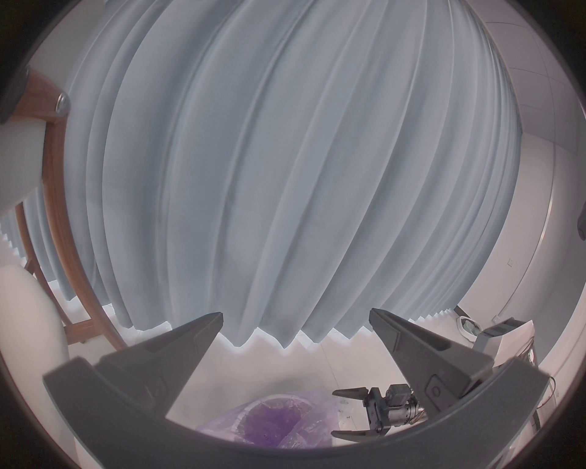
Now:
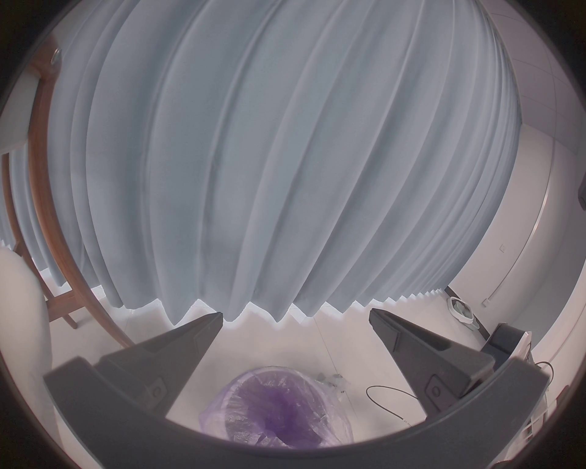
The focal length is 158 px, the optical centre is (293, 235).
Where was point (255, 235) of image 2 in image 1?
[266, 268]
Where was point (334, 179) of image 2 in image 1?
[341, 214]
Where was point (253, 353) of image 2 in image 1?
[259, 377]
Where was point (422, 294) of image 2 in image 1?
[431, 316]
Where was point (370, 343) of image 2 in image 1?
[377, 368]
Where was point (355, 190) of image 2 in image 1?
[361, 221]
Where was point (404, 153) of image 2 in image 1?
[409, 184]
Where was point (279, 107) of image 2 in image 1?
[289, 150]
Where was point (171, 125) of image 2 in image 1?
[188, 166]
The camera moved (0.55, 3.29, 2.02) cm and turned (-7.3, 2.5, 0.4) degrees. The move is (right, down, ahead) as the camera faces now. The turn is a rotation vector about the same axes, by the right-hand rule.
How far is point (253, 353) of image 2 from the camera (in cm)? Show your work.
In image 1: (259, 377)
Lens distortion: too large to triangulate
Estimated depth ≈ 49.7 cm
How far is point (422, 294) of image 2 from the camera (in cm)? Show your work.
In image 1: (431, 316)
Lens distortion: too large to triangulate
Estimated depth ≈ 128.4 cm
